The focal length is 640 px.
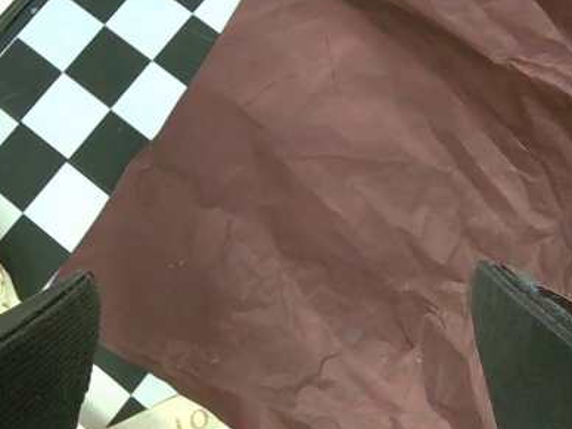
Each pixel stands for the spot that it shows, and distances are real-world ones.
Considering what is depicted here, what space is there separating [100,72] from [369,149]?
154mm

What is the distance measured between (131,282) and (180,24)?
5.72 inches

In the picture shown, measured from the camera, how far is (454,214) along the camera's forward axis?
0.33m

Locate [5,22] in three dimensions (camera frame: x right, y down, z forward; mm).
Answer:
(-160, -109, 359)

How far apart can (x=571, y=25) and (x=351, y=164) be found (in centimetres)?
15.4

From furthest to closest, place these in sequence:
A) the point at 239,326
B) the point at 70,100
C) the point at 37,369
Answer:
the point at 70,100, the point at 239,326, the point at 37,369

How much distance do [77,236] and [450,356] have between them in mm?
201

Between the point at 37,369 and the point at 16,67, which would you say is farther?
the point at 16,67

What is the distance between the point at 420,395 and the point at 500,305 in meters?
0.20

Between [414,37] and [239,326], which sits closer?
[239,326]

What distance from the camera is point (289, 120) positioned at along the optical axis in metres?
0.34

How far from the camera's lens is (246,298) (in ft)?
1.05

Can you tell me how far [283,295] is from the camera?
321 millimetres

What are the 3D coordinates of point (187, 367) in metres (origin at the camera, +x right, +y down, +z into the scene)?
(-0.049, 0.076, 0.319)

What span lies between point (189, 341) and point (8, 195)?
12.6cm

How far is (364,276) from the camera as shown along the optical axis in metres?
0.32

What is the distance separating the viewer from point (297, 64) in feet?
1.12

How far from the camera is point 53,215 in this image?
339 mm

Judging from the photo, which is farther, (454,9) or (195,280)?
(454,9)

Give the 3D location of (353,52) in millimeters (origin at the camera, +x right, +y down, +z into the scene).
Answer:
(36, -87, 339)

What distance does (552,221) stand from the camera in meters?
0.33

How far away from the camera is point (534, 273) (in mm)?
327

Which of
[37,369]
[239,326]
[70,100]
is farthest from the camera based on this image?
[70,100]
